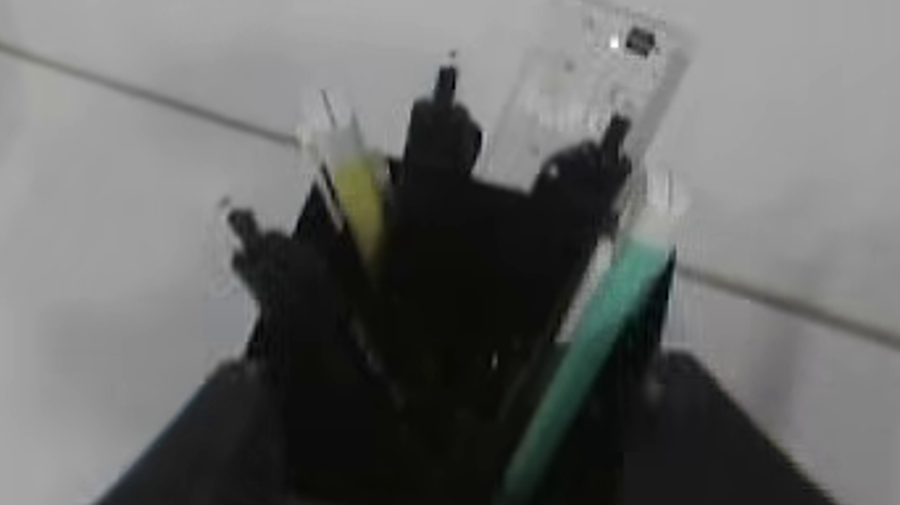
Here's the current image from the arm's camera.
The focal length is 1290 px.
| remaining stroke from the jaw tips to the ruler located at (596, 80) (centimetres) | 12.7 |
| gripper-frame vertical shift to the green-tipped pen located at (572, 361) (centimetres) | 8.0 down |
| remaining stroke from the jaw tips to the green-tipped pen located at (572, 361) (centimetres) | 11.9 |
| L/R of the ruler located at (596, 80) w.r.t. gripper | right |
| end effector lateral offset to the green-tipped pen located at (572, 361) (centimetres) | 2.7 right |
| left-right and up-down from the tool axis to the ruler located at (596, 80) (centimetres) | 3.1 right and 2.1 down |
